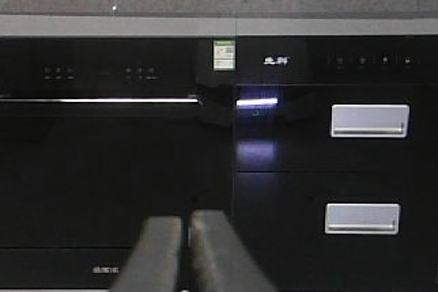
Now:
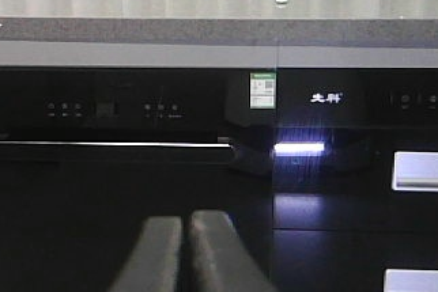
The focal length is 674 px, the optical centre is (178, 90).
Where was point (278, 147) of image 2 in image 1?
[239, 102]
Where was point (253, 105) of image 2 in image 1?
[216, 67]
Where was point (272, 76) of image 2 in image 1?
[232, 43]
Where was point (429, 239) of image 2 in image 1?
[362, 177]
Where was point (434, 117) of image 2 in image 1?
[364, 75]
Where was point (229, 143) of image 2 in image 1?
[197, 99]
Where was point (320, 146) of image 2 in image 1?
[274, 100]
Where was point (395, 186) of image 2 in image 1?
[333, 134]
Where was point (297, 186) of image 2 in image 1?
[254, 135]
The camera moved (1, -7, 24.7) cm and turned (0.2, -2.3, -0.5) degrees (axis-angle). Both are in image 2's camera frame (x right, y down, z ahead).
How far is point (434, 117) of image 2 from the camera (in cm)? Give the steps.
Same point in image 1: (364, 75)
Lens distortion: small
Corrected for the turn = (364, 75) rotated by (-0.2, 2.3, 0.5) degrees = (394, 79)
Shift in x = 394 - 434 = -40 px
Pixels from centre = 394 - 178 = 216 px
Depth = (focal length × move right - pixels from centre × move ahead) / shift = (674 × 1 - 216 × 24.7) / (-40) = (674 - 5335.2) / (-40) = -4661.2 / (-40) = 116.5 cm
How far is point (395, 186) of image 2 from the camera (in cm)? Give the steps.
Same point in image 1: (333, 134)
Lens distortion: small
Corrected for the turn = (333, 134) rotated by (-0.2, 2.3, 0.5) degrees = (361, 138)
Shift in y = 138 - 186 = -48 px
Pixels from centre = 138 - 90 = 48 px
Depth = (focal length × move down - pixels from centre × move ahead) / shift = (674 × (-7) - 48 × 24.7) / (-48) = (-4718 - 1185.6) / (-48) = -5903.6 / (-48) = 123.0 cm
